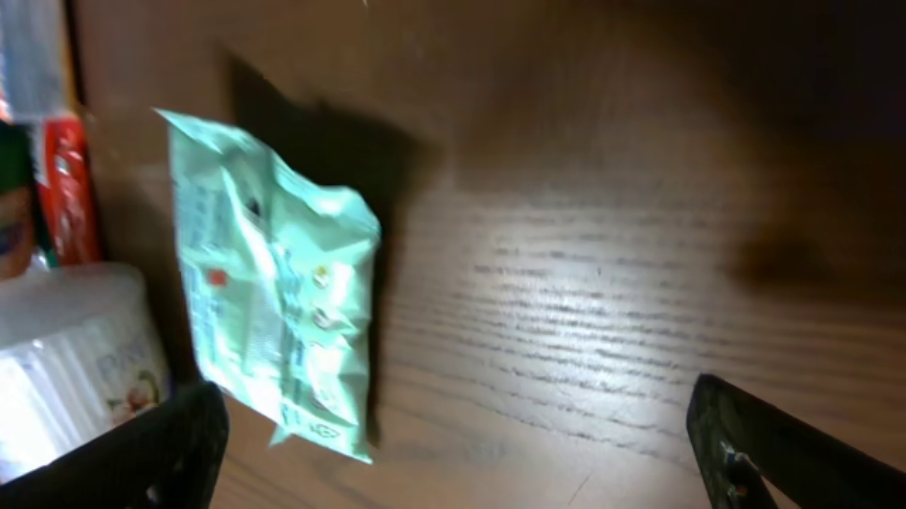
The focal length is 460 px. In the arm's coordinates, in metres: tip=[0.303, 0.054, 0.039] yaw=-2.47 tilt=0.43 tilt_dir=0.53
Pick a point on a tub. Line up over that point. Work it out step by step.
Tub: pixel (64, 369)
Going straight down, the gripper lands at: (524, 307)
Gap right in the image ≈ -0.172 m
Gap up in the image ≈ -0.043 m
Image right, in the arm's axes = (cos(yaw), sin(yaw)) = (cos(-2.47), sin(-2.47)) = (-0.783, -0.622)
Image up, in the arm's axes = (-sin(yaw), cos(yaw)) = (0.622, -0.783)
Move = gap right * image right + gap up * image up = -0.172 * (-0.783, -0.622) + (-0.043) * (0.622, -0.783) = (0.108, 0.141) m
Target = tip + move = (0.303, 0.054) + (0.108, 0.141) = (0.411, 0.195) m
Length of the move = sqrt(0.108^2 + 0.141^2) = 0.178 m
Lined up already (within 0.02 m)? 0.178 >= 0.02, so no
